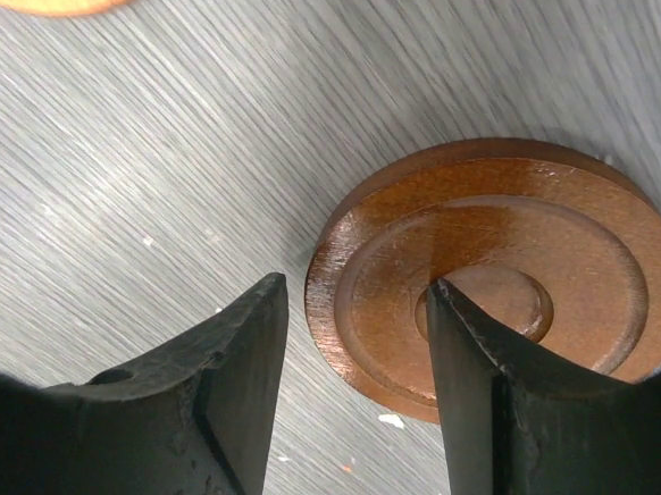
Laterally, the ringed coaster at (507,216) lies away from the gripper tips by 1.6 in right.
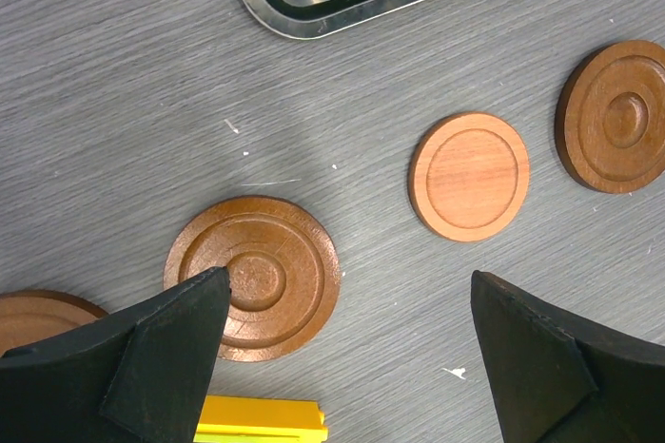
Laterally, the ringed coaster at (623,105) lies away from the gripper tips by 7.9 in right.
